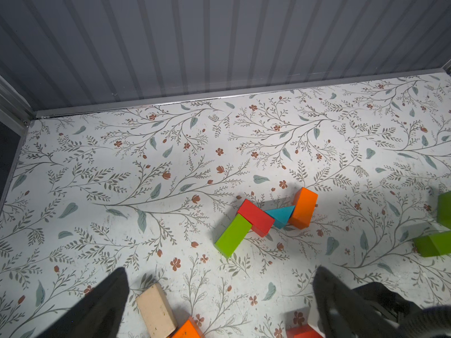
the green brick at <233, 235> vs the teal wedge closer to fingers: The green brick
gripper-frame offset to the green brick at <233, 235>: Right: 2.1 centimeters; down: 13.4 centimeters; forward: 15.8 centimeters
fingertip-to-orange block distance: 27.0 centimeters
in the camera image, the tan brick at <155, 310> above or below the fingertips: Below
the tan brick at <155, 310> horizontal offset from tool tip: Left: 8.5 centimeters
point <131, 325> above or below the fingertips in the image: Below
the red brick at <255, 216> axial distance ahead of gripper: 18.5 centimeters
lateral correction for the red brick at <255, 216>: Right
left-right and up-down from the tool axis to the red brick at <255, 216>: Right: 6.0 centimeters; down: 12.0 centimeters
